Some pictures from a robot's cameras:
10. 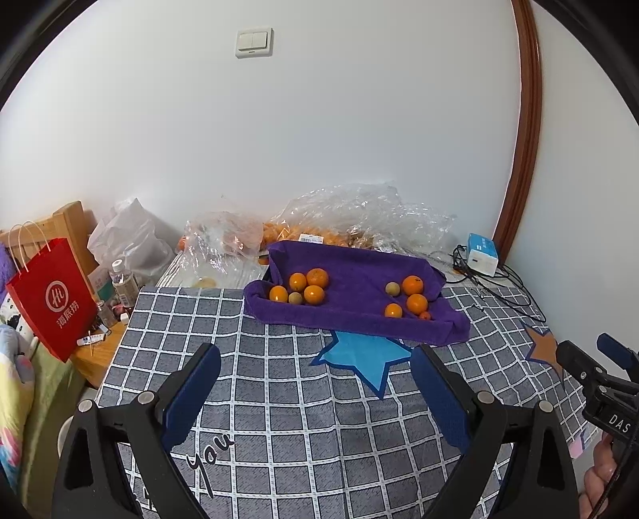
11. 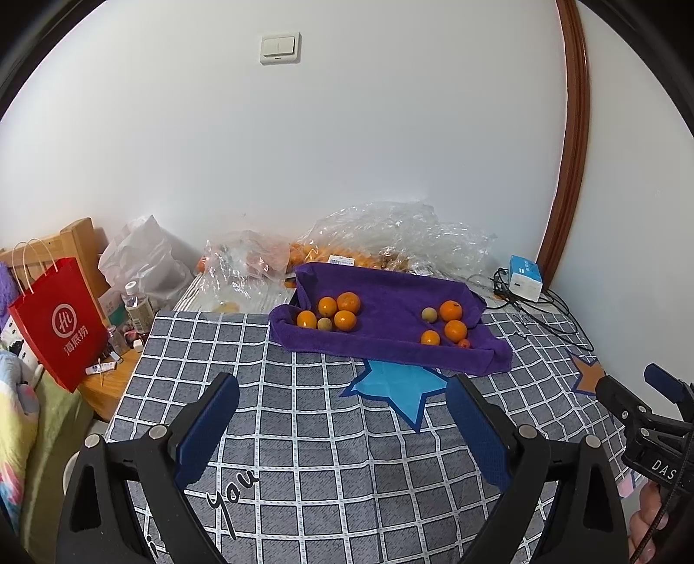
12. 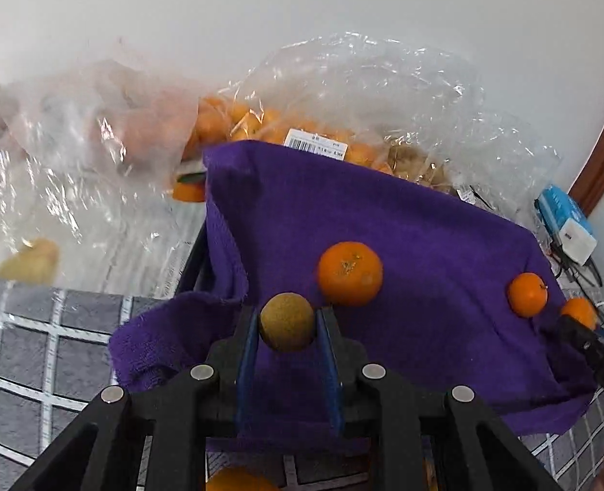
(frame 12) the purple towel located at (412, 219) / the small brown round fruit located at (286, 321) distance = 7.5 in.
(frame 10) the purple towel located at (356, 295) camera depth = 17.5 in.
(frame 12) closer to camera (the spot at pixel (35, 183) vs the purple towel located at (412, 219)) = The spot at pixel (35, 183).
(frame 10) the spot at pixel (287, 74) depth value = 18.3 in.
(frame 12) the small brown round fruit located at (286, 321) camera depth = 4.3 in.
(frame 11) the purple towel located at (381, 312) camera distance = 18.5 in.
